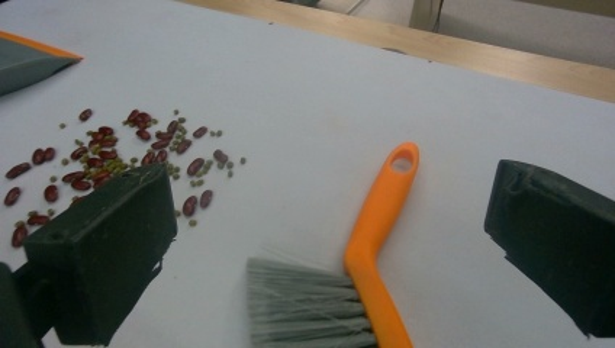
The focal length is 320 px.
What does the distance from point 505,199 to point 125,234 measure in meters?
0.088

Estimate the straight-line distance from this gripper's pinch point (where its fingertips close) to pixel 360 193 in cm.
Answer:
12.4

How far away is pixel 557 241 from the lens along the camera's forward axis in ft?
0.221

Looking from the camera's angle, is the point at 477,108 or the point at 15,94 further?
the point at 15,94

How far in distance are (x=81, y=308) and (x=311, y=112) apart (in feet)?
0.828

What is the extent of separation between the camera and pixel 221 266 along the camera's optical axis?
7.87 inches

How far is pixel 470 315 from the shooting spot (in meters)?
0.177

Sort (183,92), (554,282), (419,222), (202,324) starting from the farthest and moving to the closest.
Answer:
(183,92)
(419,222)
(202,324)
(554,282)

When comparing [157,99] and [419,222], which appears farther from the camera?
[157,99]

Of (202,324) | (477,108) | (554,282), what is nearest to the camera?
(554,282)

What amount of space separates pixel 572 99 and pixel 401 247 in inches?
9.30

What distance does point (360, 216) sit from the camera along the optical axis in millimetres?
206

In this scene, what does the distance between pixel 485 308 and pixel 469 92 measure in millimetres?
207

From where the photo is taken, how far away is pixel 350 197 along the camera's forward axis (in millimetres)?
230

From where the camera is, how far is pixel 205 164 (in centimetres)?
25.2

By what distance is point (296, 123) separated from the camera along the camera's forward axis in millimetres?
281

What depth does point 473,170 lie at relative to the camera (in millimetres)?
243

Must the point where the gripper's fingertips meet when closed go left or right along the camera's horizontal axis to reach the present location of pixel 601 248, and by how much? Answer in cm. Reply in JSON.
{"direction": "right", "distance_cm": 4.8}

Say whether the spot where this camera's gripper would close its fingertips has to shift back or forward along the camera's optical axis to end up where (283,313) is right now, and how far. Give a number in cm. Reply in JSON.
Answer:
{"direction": "forward", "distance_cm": 5.5}

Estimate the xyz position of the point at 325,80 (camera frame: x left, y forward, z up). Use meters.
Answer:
(-0.019, 0.322, 0.095)

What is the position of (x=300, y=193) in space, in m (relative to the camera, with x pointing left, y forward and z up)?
(0.004, 0.234, -0.015)

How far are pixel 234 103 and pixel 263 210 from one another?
0.419 ft

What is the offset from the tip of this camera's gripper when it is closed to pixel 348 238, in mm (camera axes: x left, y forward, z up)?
(-19, 97, -36)

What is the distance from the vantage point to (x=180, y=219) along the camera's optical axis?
222mm

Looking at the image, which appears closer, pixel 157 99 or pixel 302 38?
pixel 157 99

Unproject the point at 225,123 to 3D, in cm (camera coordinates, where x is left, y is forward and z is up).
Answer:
(7.4, 28.5, 4.5)

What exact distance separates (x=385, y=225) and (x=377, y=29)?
316mm
